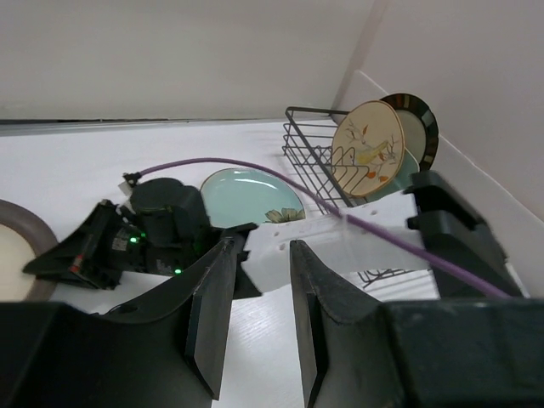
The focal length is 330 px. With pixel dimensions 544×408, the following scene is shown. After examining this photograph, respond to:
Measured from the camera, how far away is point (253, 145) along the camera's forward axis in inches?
29.89

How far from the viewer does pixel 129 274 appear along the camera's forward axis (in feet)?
1.481

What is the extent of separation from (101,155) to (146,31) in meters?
0.235

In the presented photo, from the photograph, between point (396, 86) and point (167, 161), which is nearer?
point (167, 161)

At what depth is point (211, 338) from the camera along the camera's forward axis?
9.7 cm

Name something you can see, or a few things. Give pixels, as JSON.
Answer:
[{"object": "purple cable", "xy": [255, 167]}]

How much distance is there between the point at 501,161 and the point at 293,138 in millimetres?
461

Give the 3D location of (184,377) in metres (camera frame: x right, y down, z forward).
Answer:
(-0.019, 0.036, 0.070)

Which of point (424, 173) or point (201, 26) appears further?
point (201, 26)

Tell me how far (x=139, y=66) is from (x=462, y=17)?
2.211 feet

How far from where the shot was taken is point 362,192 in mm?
690

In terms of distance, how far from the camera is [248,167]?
0.689 meters

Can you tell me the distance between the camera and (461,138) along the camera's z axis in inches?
29.71

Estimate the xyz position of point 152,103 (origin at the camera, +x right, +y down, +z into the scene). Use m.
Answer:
(-0.256, -0.222, 0.695)

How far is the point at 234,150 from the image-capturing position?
0.721 meters

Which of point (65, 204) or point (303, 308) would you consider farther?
point (65, 204)

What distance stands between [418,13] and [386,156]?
0.396 metres

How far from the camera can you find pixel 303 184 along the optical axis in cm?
72.0
